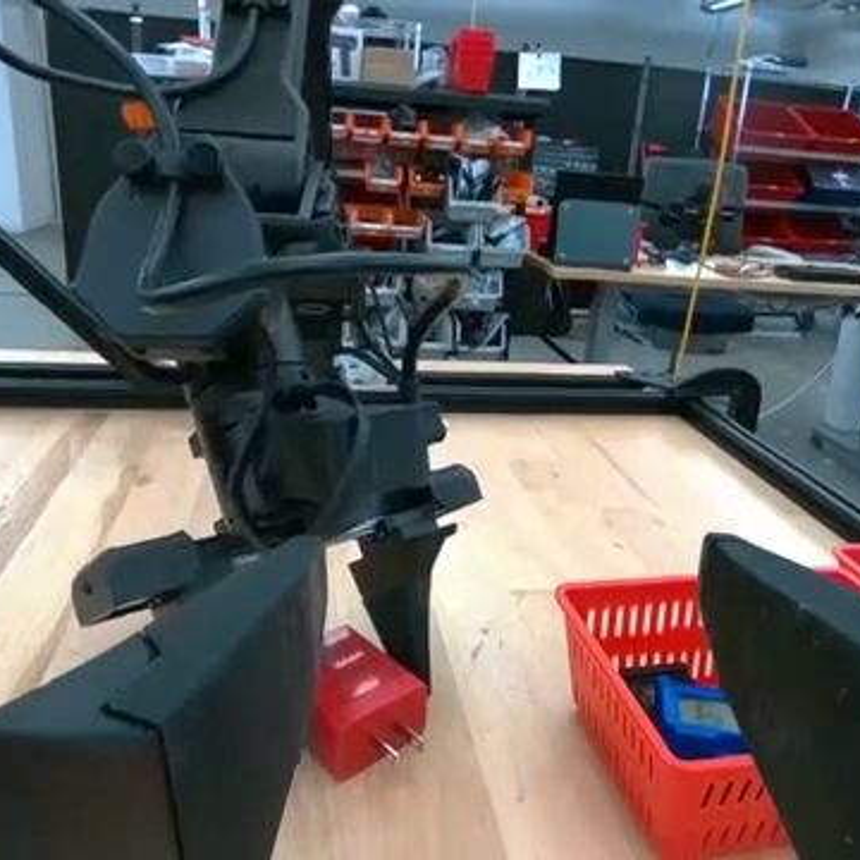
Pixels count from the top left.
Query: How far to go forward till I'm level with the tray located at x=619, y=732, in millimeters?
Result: Approx. 149 mm.
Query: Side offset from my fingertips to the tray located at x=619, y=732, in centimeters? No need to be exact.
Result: Right 6 cm.
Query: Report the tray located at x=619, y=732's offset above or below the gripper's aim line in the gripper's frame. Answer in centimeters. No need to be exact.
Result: Down 16 cm.
